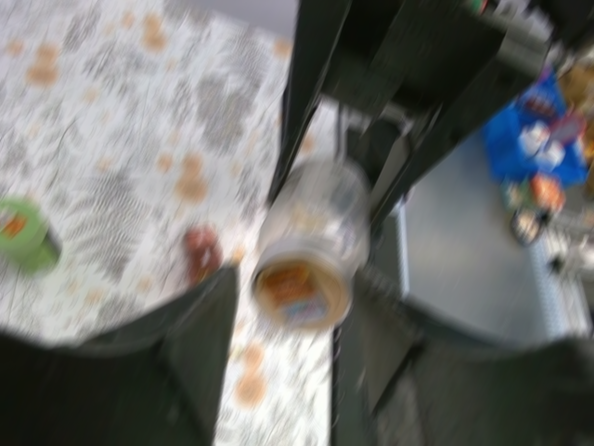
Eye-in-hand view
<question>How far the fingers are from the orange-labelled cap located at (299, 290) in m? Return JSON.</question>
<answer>{"answer_m": 0.016}</answer>
